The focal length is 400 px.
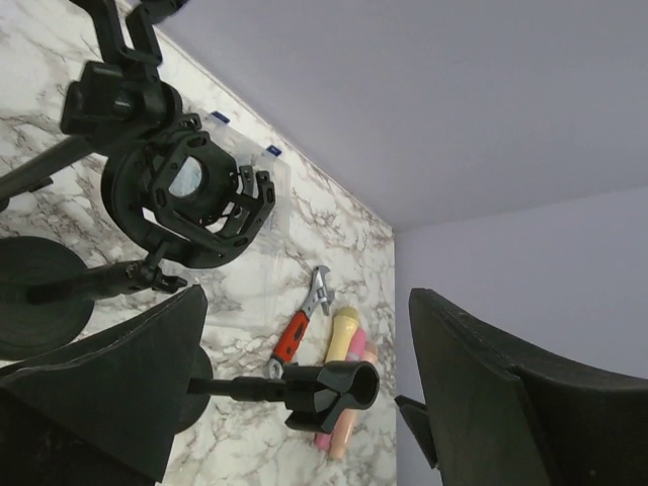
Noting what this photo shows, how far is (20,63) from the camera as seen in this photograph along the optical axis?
37.9cm

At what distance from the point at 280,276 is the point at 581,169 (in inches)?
25.65

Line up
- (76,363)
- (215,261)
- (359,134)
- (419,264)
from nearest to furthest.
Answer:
1. (76,363)
2. (215,261)
3. (359,134)
4. (419,264)

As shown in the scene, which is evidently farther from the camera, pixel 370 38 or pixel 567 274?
pixel 567 274

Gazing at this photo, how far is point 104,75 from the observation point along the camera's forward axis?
117 millimetres

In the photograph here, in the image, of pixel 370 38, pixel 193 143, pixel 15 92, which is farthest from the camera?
pixel 370 38

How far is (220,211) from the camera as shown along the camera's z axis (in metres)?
0.31

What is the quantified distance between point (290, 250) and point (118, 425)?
61.3 centimetres

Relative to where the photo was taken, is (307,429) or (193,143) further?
(307,429)

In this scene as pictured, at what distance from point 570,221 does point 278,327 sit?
0.73 meters

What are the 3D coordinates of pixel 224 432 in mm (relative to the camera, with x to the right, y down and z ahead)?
(-134, 243, 517)

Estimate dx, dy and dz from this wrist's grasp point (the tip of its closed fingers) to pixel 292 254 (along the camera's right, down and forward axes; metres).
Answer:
(-0.055, -0.007, 0.553)

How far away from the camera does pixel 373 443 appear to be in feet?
2.77

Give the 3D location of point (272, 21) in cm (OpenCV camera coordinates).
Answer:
(-7.1, -29.6, 51.5)

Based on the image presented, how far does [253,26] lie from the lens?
20.59 inches

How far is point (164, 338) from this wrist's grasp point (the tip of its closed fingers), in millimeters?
56

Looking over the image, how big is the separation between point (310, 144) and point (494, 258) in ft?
1.81

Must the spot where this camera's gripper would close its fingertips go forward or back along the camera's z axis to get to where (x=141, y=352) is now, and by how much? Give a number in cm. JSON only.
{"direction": "back", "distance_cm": 5.3}

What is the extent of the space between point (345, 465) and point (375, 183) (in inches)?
22.94

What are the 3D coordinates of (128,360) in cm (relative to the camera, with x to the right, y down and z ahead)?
(-4.5, 2.6, 9.0)

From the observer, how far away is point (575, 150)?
74.8 centimetres

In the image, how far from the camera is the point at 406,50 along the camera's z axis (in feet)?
1.80

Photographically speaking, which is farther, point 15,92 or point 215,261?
point 15,92

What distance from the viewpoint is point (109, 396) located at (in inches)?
3.24

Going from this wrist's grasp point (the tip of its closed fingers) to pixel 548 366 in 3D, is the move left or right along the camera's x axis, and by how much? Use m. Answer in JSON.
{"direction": "right", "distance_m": 0.049}

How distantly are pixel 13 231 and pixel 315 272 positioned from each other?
471 millimetres

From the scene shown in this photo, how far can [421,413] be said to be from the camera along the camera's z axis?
1.662 feet
